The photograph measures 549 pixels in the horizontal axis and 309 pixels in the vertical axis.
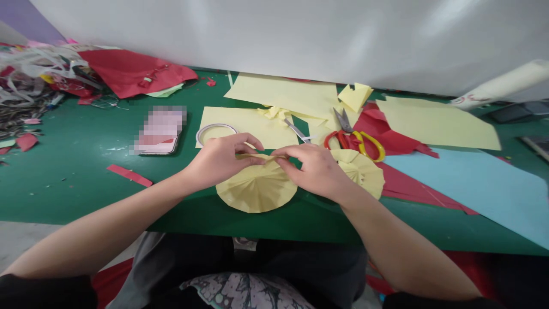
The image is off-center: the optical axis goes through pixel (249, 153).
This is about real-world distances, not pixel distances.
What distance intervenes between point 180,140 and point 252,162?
0.17m

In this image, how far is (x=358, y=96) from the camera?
34.8cm

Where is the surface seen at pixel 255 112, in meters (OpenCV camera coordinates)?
(0.015, -0.129, 0.331)

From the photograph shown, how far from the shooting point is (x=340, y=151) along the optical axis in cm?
26.9

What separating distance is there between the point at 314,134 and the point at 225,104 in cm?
23.1

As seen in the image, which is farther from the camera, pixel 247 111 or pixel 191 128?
pixel 247 111

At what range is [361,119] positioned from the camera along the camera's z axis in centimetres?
34.9

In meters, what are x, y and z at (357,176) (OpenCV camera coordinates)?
(0.182, 0.052, 0.235)

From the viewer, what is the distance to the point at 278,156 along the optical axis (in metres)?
0.20

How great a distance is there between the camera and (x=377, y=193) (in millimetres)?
229

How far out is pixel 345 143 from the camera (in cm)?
29.7

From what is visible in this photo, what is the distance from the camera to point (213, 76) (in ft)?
1.32

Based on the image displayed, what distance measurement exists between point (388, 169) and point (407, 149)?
7.7cm

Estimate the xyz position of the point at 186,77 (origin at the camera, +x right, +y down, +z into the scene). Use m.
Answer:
(-0.167, -0.268, 0.369)

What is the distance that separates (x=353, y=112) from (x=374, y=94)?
0.14 m

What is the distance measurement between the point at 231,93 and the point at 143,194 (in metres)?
0.33

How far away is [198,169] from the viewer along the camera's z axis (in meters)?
0.15

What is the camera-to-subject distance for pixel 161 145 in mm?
259

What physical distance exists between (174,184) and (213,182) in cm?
3.9
